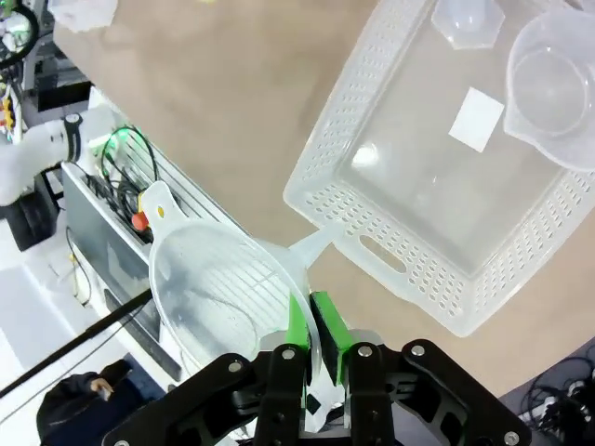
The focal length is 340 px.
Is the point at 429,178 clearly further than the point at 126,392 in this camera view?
No

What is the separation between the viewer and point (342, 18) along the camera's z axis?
0.289 metres

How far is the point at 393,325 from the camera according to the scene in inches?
15.43

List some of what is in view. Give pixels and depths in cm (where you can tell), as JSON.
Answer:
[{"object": "basket", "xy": [390, 266]}, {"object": "funnel", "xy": [213, 279], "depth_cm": 17.0}]

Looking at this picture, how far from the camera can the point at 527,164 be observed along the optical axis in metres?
0.252

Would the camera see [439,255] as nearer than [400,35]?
No

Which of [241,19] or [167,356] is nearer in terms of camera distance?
[241,19]

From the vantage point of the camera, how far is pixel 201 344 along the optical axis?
0.176m

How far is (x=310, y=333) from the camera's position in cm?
12.3

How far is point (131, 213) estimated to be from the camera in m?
0.851

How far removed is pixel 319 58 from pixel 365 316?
30.6 cm

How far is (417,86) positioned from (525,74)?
0.103 meters

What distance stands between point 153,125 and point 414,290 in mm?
448

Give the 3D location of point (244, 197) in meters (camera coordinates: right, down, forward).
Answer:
(-0.072, -0.042, 0.441)

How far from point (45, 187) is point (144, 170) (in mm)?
1956

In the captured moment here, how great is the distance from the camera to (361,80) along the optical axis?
26.0cm

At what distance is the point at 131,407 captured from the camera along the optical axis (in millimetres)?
1129

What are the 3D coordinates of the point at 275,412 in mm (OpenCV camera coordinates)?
(-6, 48, 79)
